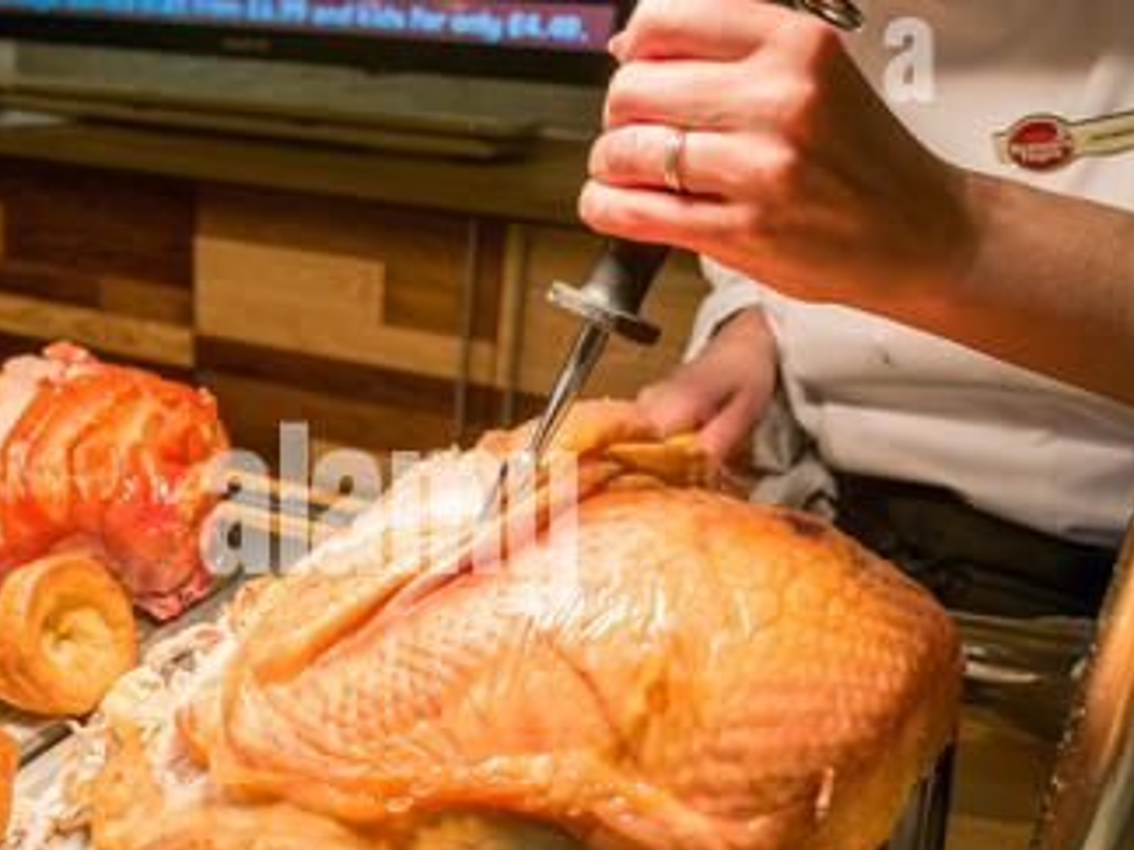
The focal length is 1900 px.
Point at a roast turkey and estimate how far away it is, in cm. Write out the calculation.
Location: (558, 704)
Opposite edges: (117, 725), (957, 683)
Size in the image = √((957 − 117)² + (725 − 683)²) = 841 px
Real size ≈ 30.1 cm
Depth = focal length × real size / size in the image = 1900 × 30.1 / 841 = 68.0 cm
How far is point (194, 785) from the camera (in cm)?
70.4
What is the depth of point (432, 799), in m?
0.667
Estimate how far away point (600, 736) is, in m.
0.669
